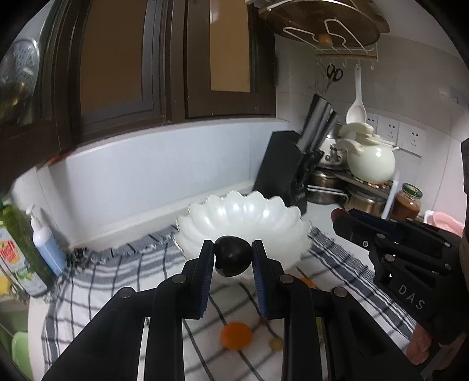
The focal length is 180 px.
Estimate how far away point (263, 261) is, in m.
0.096
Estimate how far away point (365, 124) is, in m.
0.324
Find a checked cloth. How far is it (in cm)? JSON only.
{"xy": [103, 281], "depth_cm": 28.3}
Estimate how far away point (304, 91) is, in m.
0.553
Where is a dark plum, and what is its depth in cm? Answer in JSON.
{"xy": [232, 260], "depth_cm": 11.2}
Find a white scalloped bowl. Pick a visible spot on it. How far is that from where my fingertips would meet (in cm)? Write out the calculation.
Where the fingertips would meet: pixel (232, 246), depth ≈ 13.1 cm
White scalloped bowl: pixel (249, 217), depth ≈ 46.6 cm
Ahead = object depth - fingertip depth = 46.6 - 13.1 = 33.5 cm
Right of the fingertips ≈ 4.5 cm
Down from the fingertips ≈ 1.2 cm
Distance = √(ahead² + right² + down²) = √(33.5² + 4.5² + 1.2²) = 33.8 cm
